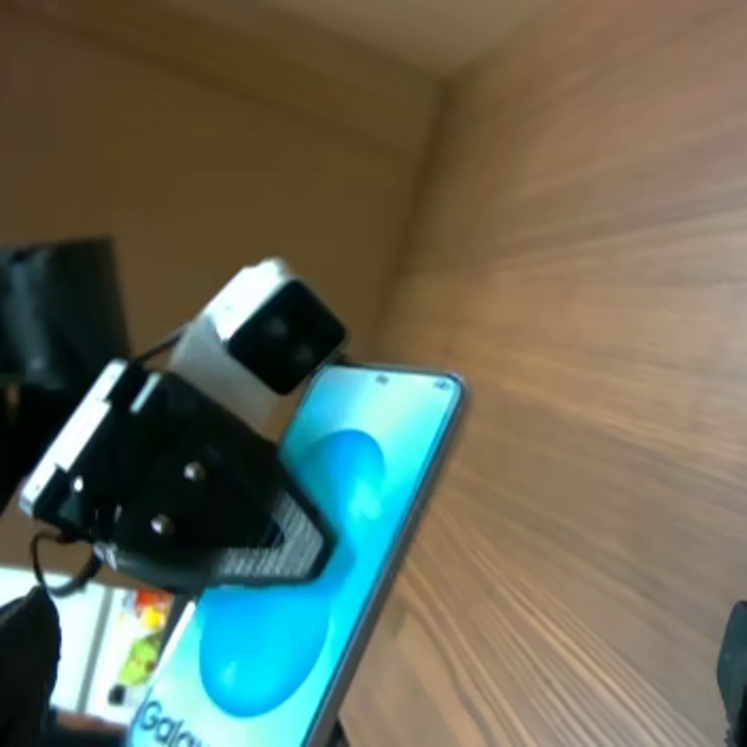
(1) Which side of the fingers is the phone at pixel x=291, y=616 on, and how far over? Use a full sentence.
Solution: The side-to-side move that centers the gripper on the phone at pixel x=291, y=616 is 2.9 cm to the left.
(2) In the approach direction, what's the distance between the fingertips and the phone at pixel x=291, y=616? Use a full sentence.
Solution: The forward distance from the fingertips along the gripper's pointing direction to the phone at pixel x=291, y=616 is 8.3 cm.
